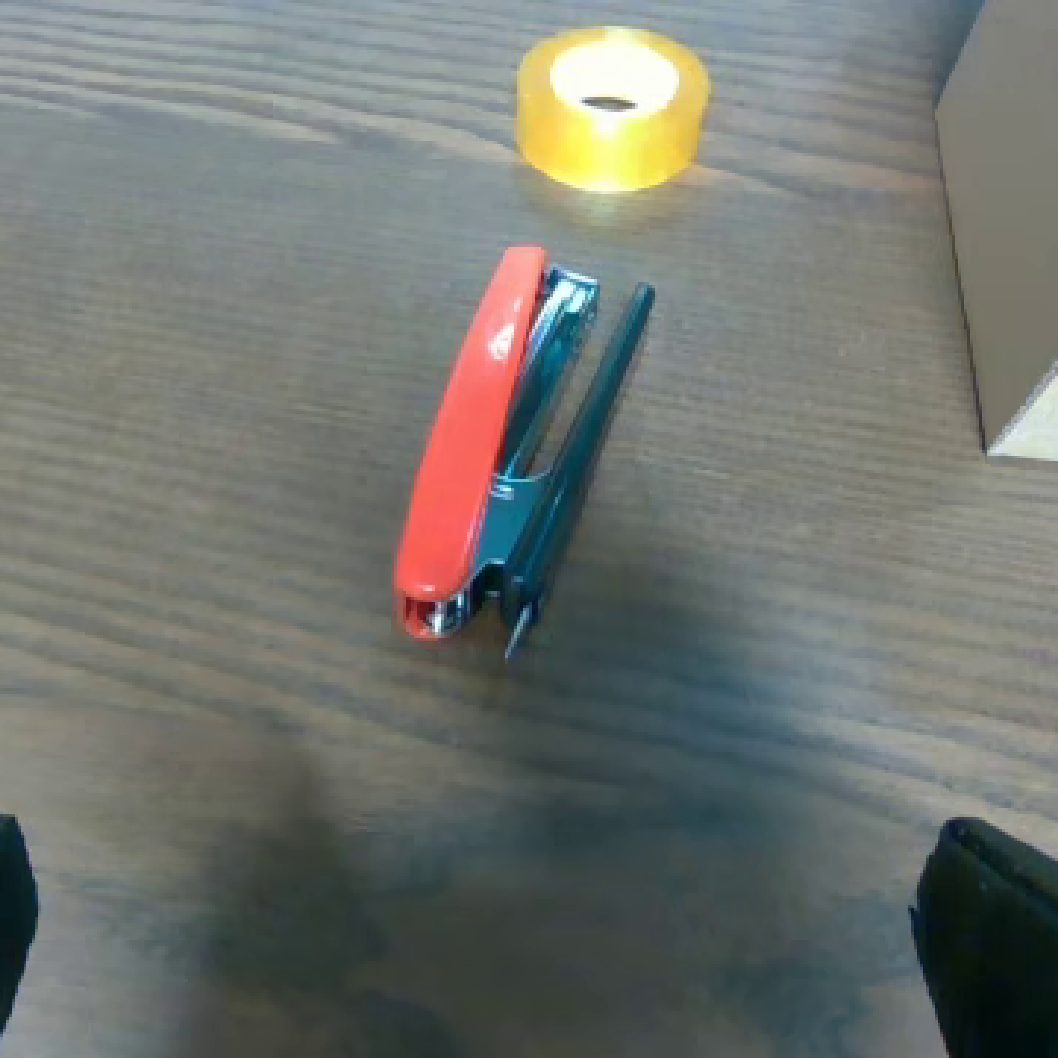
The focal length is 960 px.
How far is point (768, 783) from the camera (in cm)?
18.8
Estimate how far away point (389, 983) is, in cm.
16.9
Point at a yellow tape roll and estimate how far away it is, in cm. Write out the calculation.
Position in the image: (615, 83)
Edges: (518, 108), (703, 108)
Size in the image = 703 - 518 = 185 px
Actual size ≈ 5.2 cm
Distance = focal length × actual size / size in the image = 960 × 5.2 / 185 = 27.0 cm
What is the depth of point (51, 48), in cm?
31.0
